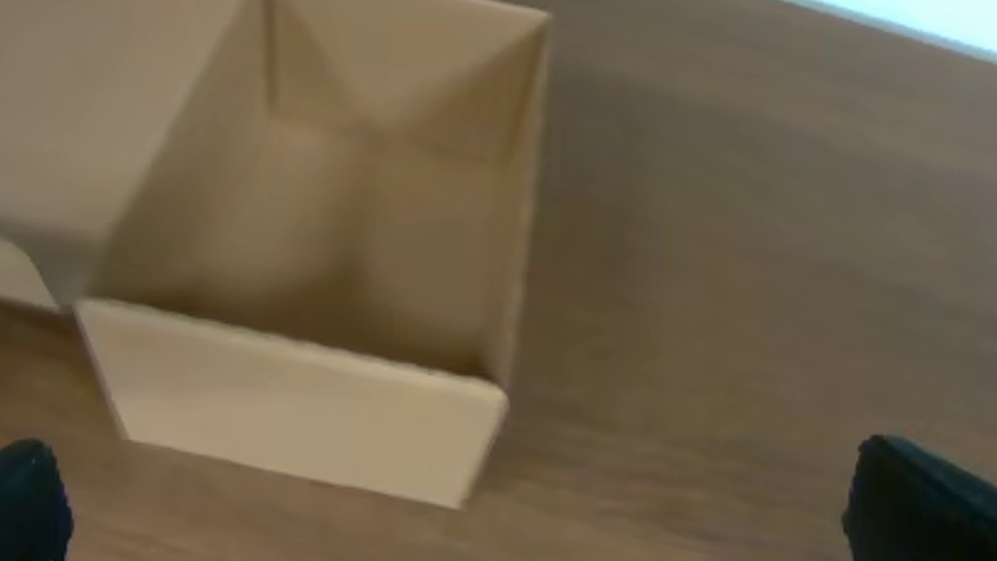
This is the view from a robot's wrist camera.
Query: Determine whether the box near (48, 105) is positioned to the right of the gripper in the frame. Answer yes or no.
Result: No.
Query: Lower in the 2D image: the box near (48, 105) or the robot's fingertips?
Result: In the 2D image, the robot's fingertips appear lower than the box near (48, 105).
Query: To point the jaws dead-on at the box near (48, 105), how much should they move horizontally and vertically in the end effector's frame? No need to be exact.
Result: Left: 6 inches / down: 1 inch.
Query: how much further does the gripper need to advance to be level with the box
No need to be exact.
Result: ~8 inches.
